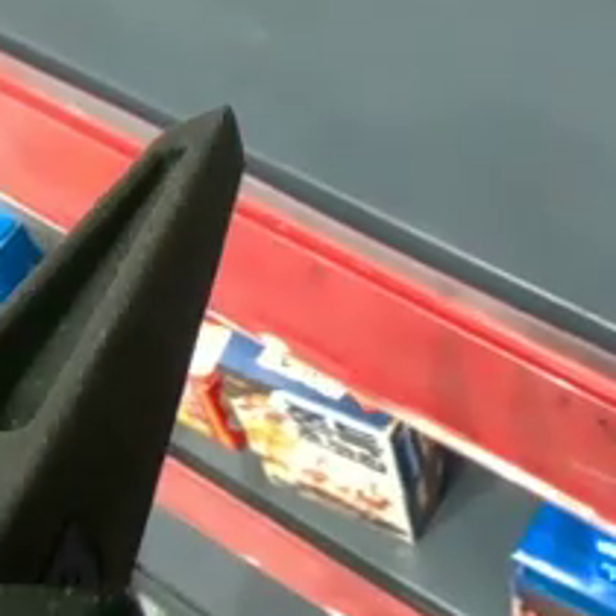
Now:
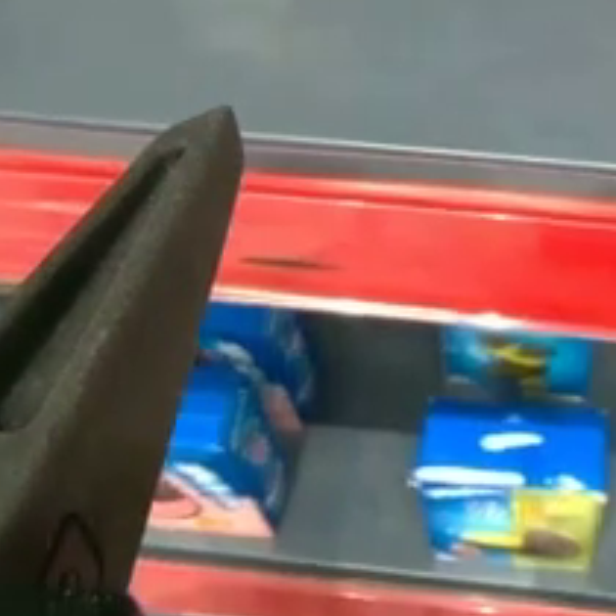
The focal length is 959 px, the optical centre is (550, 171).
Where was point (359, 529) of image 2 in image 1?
out of view
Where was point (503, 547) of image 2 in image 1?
out of view
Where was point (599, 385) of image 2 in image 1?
out of view
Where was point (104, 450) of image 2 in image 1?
on the gripper
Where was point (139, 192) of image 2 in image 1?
on the gripper
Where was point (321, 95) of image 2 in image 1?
out of view
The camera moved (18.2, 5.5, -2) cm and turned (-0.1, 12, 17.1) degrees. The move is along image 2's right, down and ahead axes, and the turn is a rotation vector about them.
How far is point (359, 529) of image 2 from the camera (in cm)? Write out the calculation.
Match in image 1: out of view, so can't triangulate
Estimated depth ≈ 54.5 cm
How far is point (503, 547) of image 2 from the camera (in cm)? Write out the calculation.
Match in image 1: out of view, so can't triangulate
Estimated depth ≈ 51.1 cm
